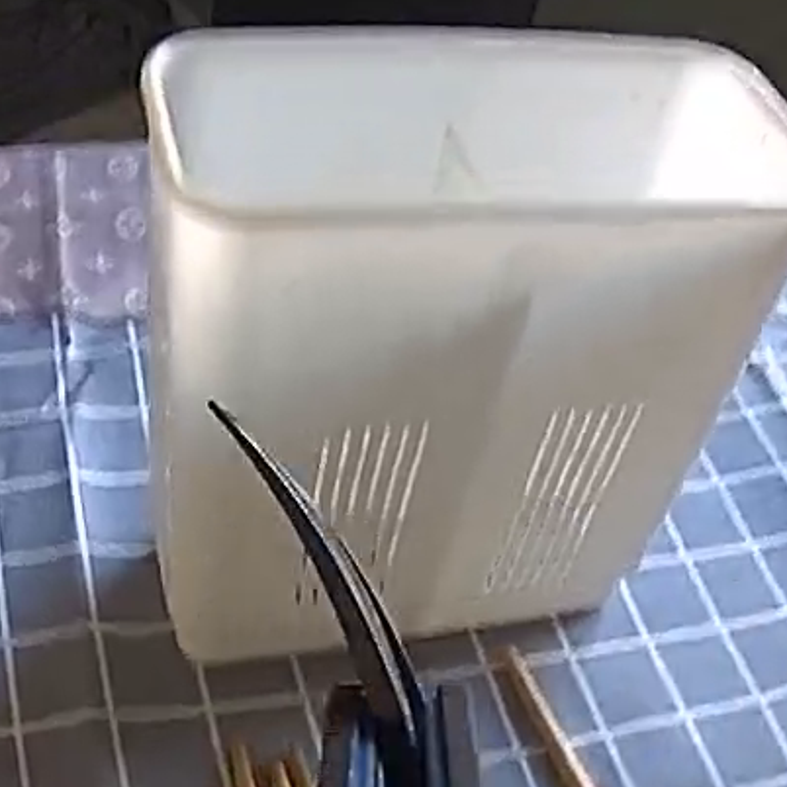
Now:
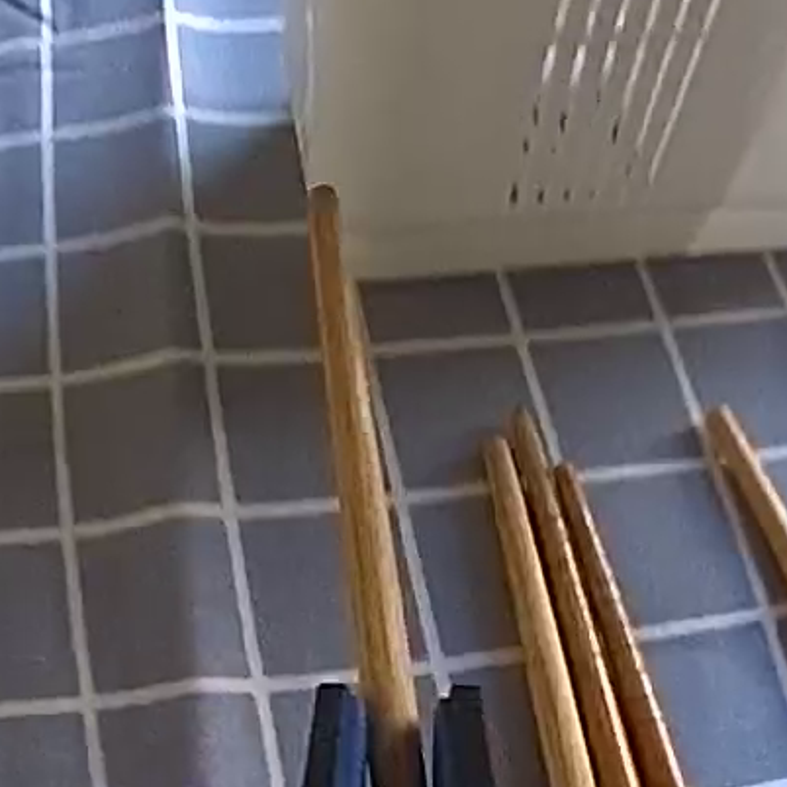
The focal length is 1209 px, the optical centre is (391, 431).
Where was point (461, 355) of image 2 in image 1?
[269, 710]
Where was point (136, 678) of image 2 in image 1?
out of view
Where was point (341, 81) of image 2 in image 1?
[187, 562]
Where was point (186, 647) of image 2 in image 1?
out of view
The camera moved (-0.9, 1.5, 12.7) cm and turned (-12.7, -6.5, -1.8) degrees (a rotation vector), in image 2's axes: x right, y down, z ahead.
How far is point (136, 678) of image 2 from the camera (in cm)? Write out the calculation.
In image 1: out of view, so can't triangulate
Estimated depth: about 17.0 cm
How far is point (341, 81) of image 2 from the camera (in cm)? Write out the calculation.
In image 1: (187, 562)
Lens distortion: too large to triangulate
Estimated depth: about 16.4 cm
